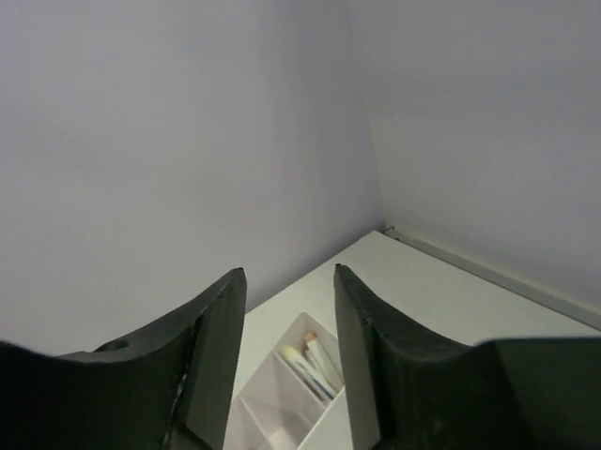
Is point (527, 299) or point (204, 367) the nearer one?
point (204, 367)

Say how far point (192, 311) is from point (542, 178). Give it in mm. Digits only.
480

Find which of point (418, 92) and point (192, 311) lies farther from the camera.
point (418, 92)

What is the distance between point (269, 26) and point (85, 64), measured point to point (mm)? Digits only.
232

Which is nearer to us in this shot, point (269, 26) or point (85, 64)?
point (85, 64)

Where along the depth axis is point (542, 178), counting from the camera (mm)? Digits only.
446

what's the real distance point (527, 299) to point (418, 92)
Give it in mm. Digits only.
321

